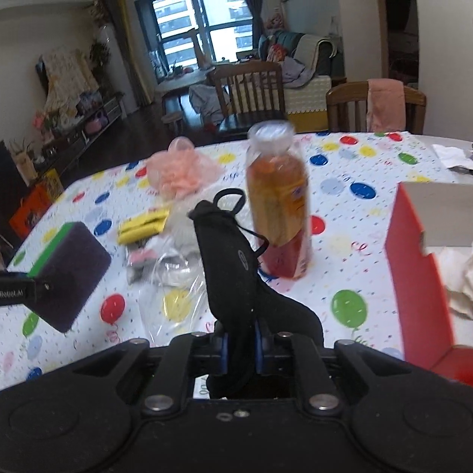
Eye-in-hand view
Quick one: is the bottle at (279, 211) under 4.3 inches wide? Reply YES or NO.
YES
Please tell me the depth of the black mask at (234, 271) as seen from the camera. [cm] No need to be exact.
13 centimeters
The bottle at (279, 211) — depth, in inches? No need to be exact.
11 inches
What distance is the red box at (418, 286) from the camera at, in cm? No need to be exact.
23 centimeters
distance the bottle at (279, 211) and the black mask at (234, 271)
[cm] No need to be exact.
17 centimeters
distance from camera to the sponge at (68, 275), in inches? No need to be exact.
10 inches
